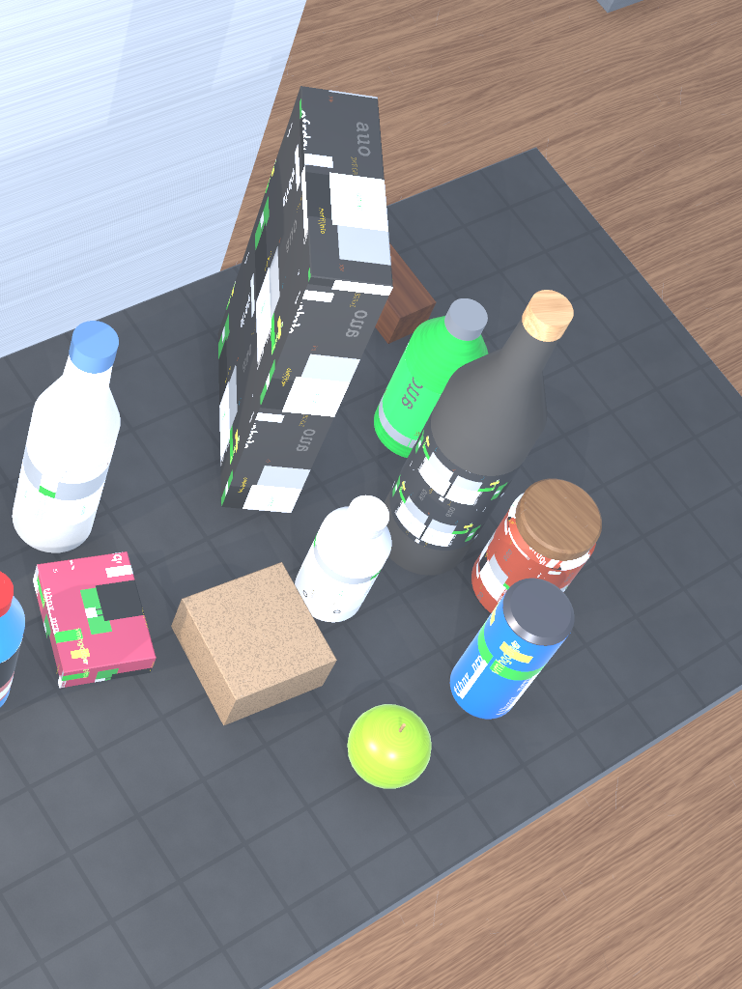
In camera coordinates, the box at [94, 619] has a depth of 1.32 m.
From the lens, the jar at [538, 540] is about 1.35 m away.
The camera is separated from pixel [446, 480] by 1.34 m.
